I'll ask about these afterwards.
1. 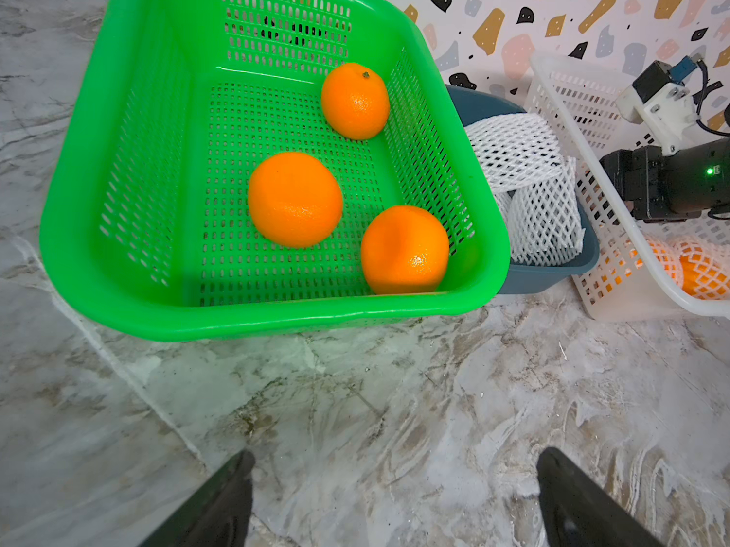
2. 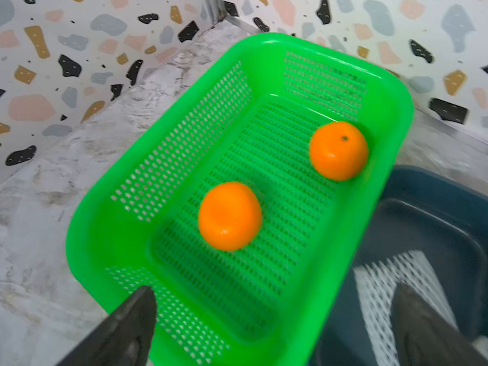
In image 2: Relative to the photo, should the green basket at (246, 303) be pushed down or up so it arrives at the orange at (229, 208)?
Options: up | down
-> up
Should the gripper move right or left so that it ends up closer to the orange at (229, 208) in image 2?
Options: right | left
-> left
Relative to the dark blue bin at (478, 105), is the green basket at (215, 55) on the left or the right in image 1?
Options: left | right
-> left
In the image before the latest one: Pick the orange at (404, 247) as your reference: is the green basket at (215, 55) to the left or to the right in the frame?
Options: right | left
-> left
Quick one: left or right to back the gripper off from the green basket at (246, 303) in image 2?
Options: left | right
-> right
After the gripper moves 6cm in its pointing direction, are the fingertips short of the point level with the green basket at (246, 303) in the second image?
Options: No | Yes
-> Yes
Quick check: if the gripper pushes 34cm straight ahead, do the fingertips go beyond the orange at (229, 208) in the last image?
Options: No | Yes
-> Yes
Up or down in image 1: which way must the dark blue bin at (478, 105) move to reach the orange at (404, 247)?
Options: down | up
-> down
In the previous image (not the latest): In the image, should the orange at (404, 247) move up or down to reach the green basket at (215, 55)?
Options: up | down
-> up
